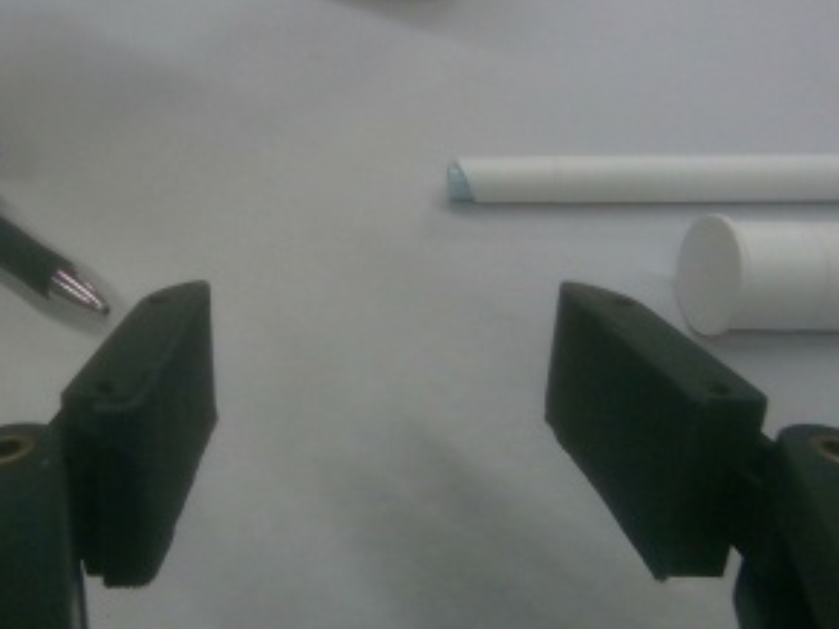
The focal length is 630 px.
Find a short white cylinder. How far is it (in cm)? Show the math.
Location: (771, 275)
Edges: (807, 223), (807, 330)
Span in pixels = 330 − 223 = 107 px
Actual span ≈ 2.3 cm
Depth = focal length × actual span / span in pixels = 630 × 2.3 / 107 = 13.5 cm
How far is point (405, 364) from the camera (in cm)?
14.6
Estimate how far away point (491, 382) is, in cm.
14.2
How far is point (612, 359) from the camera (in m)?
0.08
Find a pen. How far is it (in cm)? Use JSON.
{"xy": [7, 246], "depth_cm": 16.4}
